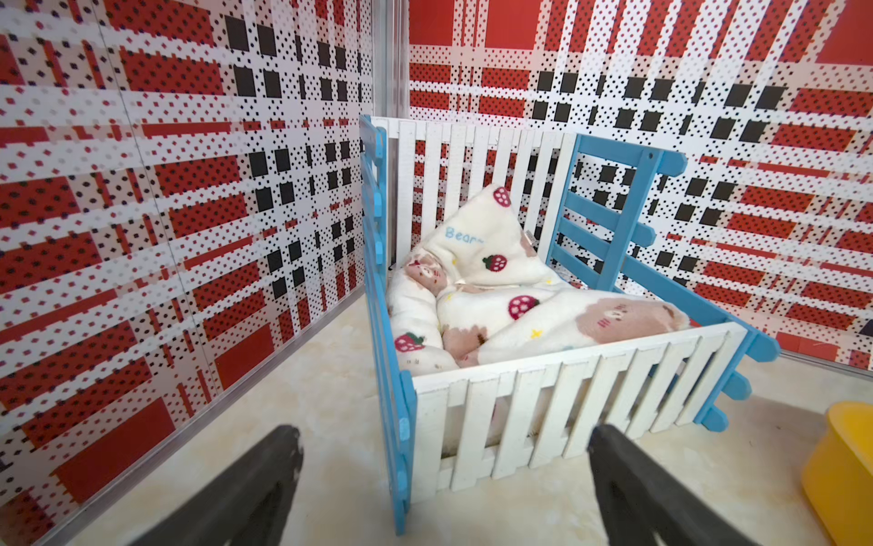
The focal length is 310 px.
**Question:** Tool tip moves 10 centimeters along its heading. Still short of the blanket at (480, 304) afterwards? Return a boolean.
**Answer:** true

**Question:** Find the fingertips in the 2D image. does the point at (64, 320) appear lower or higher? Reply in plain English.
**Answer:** The point at (64, 320) is higher in the 2D image.

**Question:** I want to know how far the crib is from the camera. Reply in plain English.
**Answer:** It's 23.7 centimeters away.

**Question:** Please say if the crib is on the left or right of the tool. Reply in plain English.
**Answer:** Right, as far as I can tell.

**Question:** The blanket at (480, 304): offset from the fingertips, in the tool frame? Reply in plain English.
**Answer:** Move the gripper 4.1 centimeters to the right, 8.5 centimeters down and 20.6 centimeters forward.

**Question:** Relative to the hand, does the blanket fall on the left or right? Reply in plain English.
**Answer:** Going by the photo, right.

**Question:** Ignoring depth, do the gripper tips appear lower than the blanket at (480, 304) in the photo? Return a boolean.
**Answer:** True.

